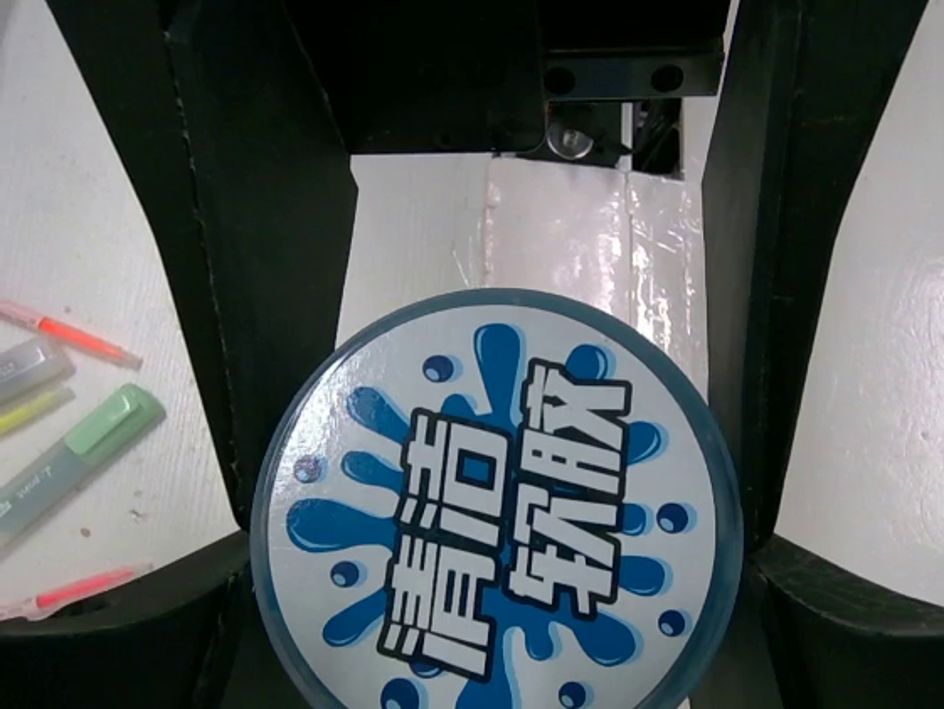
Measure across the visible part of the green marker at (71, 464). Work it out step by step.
Actual size ≈ 2.4 cm
Endpoints: (55, 445), (85, 481)
Size in the image = √((85 − 55)² + (481 − 445)²) = 47 px
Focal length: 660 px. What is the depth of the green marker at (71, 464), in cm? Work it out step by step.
Distance from the camera = focal length × actual size / size in the image = 660 × 2.4 / 47 = 33.7 cm
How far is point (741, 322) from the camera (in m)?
0.085
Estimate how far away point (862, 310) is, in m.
0.447
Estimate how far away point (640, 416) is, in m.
0.086
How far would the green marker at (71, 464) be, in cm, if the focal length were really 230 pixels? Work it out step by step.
Distance from the camera = focal length × actual size / size in the image = 230 × 2.4 / 47 = 11.7 cm
